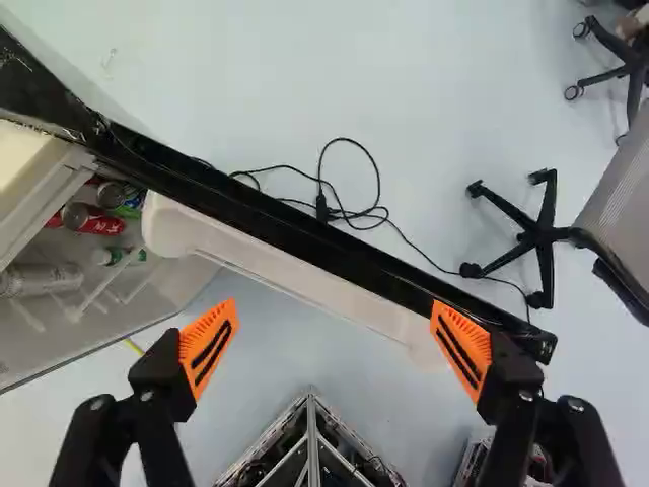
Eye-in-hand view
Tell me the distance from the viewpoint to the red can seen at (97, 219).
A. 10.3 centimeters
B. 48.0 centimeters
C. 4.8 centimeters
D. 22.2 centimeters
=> B
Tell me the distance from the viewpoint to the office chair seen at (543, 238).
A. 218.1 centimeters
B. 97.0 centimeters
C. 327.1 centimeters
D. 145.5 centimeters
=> B
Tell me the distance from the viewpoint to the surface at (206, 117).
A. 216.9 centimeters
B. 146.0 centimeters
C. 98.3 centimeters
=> C
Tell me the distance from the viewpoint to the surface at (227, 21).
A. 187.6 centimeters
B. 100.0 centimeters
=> B
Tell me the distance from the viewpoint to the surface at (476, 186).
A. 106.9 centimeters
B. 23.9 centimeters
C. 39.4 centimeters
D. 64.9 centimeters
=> A
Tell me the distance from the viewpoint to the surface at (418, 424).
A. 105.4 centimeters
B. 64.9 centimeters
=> A
